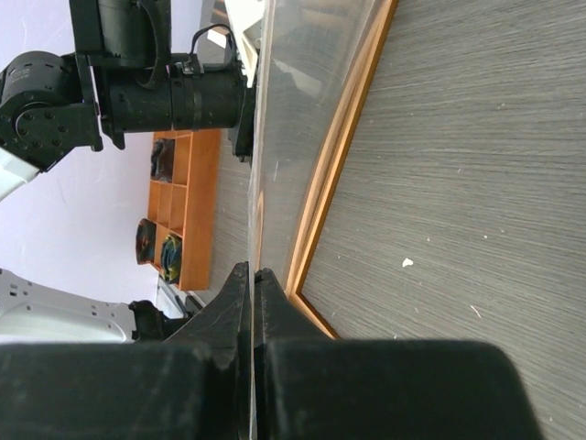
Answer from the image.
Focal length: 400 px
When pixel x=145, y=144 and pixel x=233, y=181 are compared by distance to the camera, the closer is pixel x=233, y=181.
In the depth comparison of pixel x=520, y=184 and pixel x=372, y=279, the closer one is pixel x=520, y=184.
